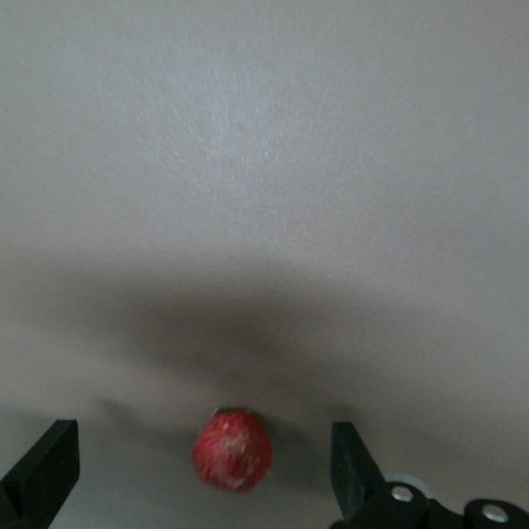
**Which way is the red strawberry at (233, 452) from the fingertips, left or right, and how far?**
Right by 0.4 in.

